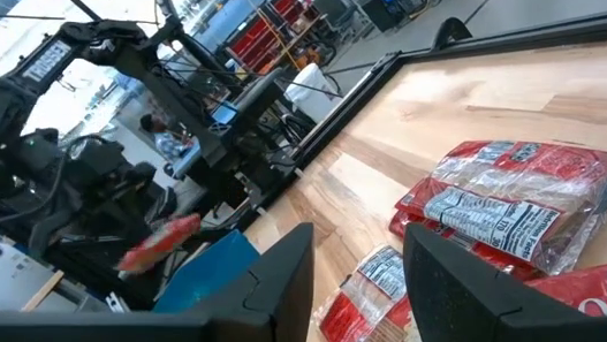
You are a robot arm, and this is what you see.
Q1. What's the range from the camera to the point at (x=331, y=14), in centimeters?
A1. Somewhere near 482.3 cm.

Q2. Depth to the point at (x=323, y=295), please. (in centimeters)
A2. Looks like 43.8 cm.

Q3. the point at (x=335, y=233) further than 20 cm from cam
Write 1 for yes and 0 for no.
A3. 1

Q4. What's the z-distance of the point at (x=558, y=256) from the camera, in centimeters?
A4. The camera is 21.0 cm from the point at (x=558, y=256).

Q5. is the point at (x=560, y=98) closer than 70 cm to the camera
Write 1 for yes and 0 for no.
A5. 1

